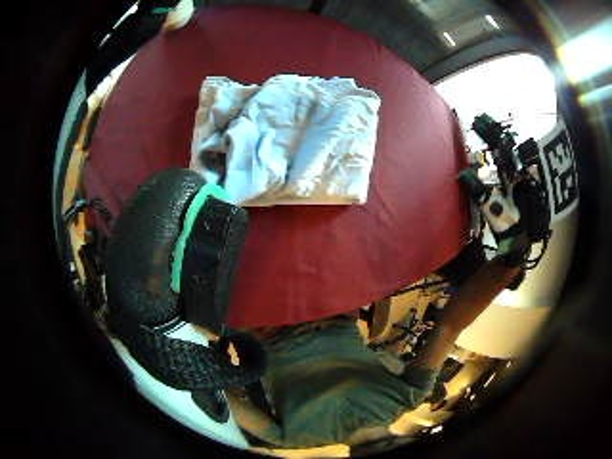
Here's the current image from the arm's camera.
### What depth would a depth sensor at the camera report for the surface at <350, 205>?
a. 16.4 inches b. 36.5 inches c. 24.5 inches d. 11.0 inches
d. 11.0 inches

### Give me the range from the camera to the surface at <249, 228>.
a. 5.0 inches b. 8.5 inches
b. 8.5 inches

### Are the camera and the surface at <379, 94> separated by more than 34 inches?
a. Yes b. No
b. No

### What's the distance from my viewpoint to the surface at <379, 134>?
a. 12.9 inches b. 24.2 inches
a. 12.9 inches

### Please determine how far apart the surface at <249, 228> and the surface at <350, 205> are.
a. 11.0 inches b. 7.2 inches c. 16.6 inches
b. 7.2 inches

